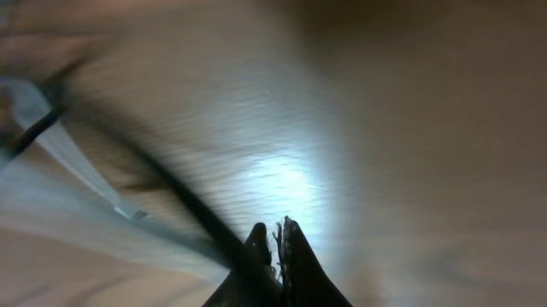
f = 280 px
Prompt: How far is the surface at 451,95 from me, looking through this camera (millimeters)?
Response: 141 mm

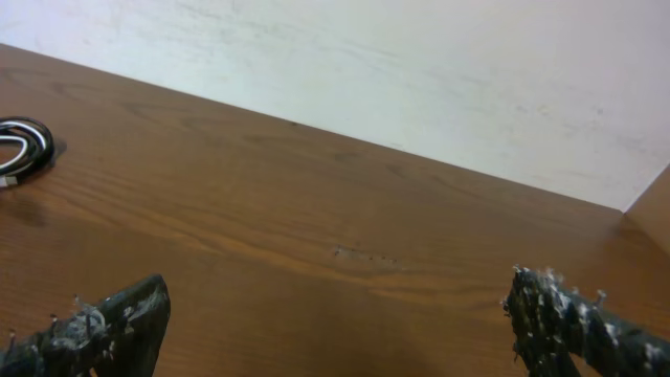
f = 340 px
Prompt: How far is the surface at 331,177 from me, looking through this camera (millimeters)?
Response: 476 mm

